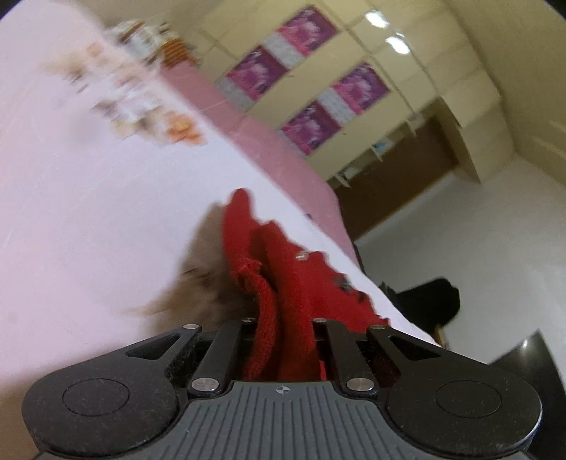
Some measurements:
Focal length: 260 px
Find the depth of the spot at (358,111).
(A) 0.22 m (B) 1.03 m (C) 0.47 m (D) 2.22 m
D

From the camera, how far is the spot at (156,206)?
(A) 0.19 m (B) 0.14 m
A

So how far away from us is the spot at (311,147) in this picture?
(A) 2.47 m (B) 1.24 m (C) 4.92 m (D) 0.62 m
A

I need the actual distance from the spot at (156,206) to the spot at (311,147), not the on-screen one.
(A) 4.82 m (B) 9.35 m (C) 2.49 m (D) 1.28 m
C

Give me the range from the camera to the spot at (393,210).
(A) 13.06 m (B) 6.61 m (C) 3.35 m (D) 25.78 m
C

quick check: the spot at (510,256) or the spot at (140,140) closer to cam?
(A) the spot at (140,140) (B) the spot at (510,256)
A

